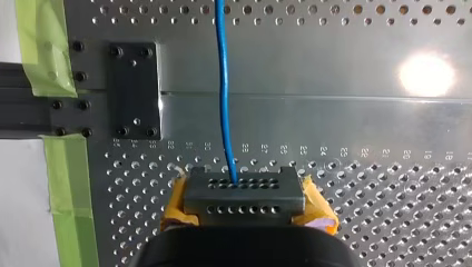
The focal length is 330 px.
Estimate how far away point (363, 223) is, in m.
0.356
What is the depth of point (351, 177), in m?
0.345
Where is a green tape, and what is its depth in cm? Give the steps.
Pixel: (40, 13)
Opposite edges: (21, 52), (67, 46)
Apparent size = √((67 - 21)² + (52 - 46)²) = 46 px
True size ≈ 4.7 cm
Distance = focal length · true size / apparent size = 330 · 4.7 / 46 = 33.7 cm
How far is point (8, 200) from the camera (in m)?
0.397
